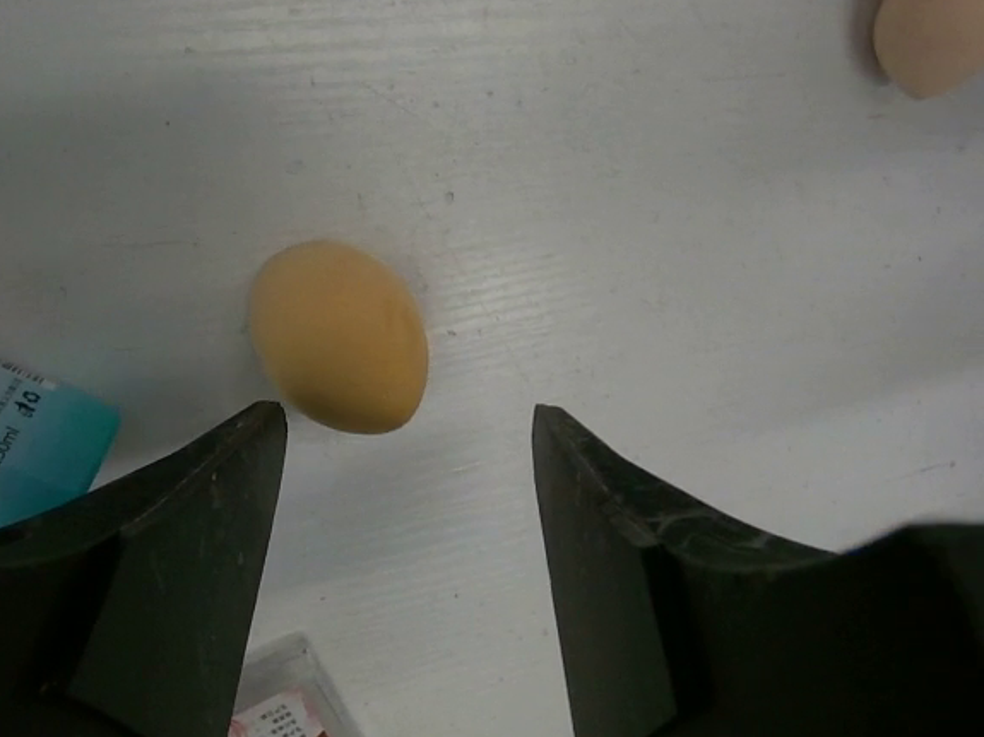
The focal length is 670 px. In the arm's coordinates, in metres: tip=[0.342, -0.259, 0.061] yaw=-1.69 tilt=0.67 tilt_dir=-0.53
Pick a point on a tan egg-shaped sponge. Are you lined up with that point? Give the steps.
Tan egg-shaped sponge: pixel (334, 320)
Spot straight below the gripper: (402, 413)
Offset right in the picture ≈ -0.014 m
Offset up in the picture ≈ 0.022 m
Picture right, in the arm's axes = (cos(yaw), sin(yaw)) = (cos(-1.69), sin(-1.69)) = (-0.119, -0.993)
Picture up, in the arm's axes = (-sin(yaw), cos(yaw)) = (0.993, -0.119)
Move = offset right × picture right + offset up × picture up = -0.014 × (-0.119, -0.993) + 0.022 × (0.993, -0.119) = (0.024, 0.011) m
New position = tip + move = (0.342, -0.259) + (0.024, 0.011) = (0.366, -0.248) m
Distance to move = √(0.024² + 0.011²) = 0.026 m
Lined up (within 0.02 m)? 0.026 ≥ 0.02, so no
